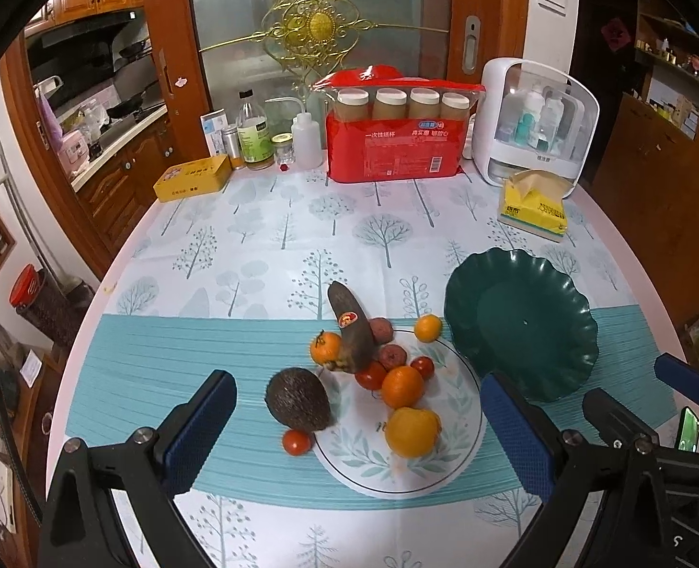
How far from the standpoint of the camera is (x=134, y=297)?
0.408 meters

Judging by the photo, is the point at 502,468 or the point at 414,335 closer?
the point at 502,468

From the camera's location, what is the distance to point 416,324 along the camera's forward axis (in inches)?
13.39

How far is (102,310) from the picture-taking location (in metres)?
0.392

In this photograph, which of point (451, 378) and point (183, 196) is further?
point (183, 196)

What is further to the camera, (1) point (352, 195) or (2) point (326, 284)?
(1) point (352, 195)

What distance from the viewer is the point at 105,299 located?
40.9 centimetres

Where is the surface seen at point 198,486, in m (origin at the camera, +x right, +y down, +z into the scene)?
(-0.168, 0.220, 0.235)

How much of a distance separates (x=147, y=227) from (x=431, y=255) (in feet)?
1.933

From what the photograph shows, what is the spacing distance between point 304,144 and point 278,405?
0.532 m

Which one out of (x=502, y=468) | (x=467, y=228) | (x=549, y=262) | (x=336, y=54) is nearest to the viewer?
(x=502, y=468)

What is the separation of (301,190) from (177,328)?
35.7 cm

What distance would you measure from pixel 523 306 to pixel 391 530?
1.087ft

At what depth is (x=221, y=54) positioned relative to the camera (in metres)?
0.504

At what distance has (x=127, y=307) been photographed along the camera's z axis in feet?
1.296

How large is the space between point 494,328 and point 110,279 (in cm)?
67.1

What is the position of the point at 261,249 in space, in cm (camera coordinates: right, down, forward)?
(-14.3, -5.7, 46.3)

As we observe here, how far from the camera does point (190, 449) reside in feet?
0.233

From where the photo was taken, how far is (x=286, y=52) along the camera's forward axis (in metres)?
0.528

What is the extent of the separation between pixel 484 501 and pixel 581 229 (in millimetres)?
562

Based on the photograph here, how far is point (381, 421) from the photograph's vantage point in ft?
0.943

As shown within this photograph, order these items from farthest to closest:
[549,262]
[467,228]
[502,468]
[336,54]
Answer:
[336,54], [467,228], [549,262], [502,468]

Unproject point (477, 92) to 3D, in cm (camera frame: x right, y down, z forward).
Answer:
(24.6, -37.5, 44.6)
